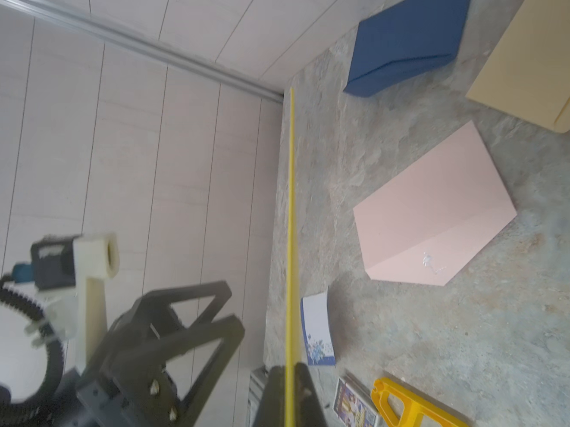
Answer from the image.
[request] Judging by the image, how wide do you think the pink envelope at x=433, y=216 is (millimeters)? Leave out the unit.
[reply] 152
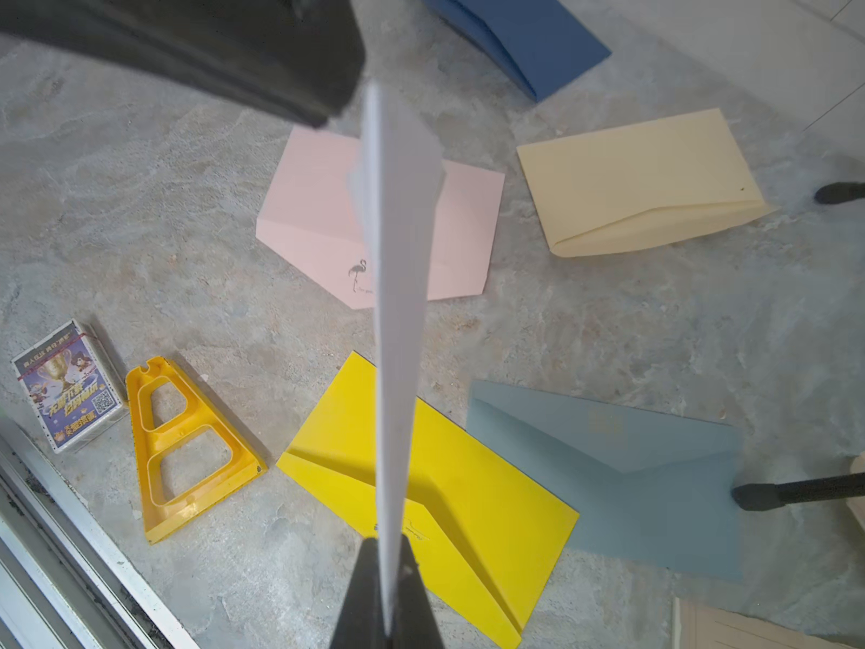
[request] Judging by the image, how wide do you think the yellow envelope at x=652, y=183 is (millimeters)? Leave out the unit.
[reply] 130
